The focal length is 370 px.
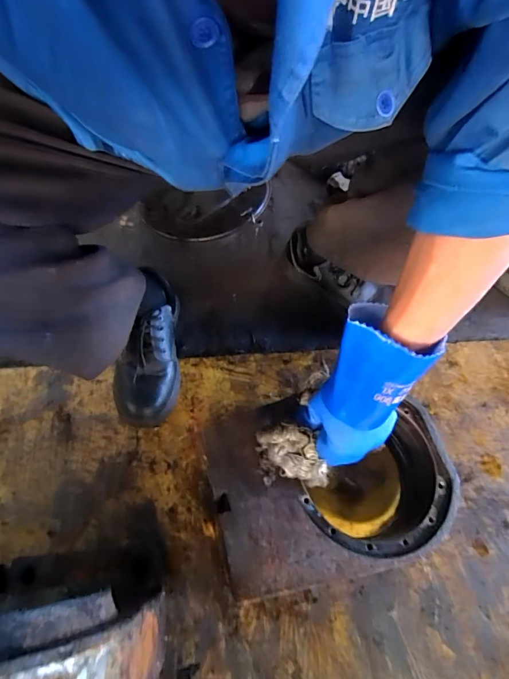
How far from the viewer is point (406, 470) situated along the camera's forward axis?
1.829 ft

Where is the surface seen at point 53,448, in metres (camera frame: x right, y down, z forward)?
(-0.332, 0.180, 0.606)

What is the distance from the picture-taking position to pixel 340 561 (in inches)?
16.28

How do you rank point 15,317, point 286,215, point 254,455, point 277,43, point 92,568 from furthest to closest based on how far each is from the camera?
point 286,215 → point 92,568 → point 254,455 → point 15,317 → point 277,43

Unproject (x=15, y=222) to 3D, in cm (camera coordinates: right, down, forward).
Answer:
(-22.7, -11.2, 35.1)

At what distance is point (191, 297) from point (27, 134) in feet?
1.40

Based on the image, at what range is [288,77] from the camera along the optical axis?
0.20 m

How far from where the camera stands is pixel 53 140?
377mm

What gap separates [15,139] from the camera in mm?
354

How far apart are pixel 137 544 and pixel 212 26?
58.8 cm

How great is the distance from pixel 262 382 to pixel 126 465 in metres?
0.26

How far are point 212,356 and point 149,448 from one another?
0.626ft

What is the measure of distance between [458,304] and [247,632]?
1.597 ft

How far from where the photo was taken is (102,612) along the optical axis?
0.32 metres

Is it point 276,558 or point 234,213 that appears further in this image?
point 234,213

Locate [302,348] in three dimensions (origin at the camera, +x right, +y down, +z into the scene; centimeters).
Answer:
(9.0, 1.7, 68.1)

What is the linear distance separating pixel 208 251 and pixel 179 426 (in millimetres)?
370

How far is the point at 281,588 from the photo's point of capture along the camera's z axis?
15.60 inches

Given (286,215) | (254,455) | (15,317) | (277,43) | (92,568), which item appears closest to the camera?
(277,43)

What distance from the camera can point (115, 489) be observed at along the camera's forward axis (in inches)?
22.45

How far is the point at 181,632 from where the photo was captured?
0.49 m

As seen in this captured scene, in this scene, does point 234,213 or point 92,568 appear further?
point 234,213

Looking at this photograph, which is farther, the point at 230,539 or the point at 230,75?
the point at 230,539
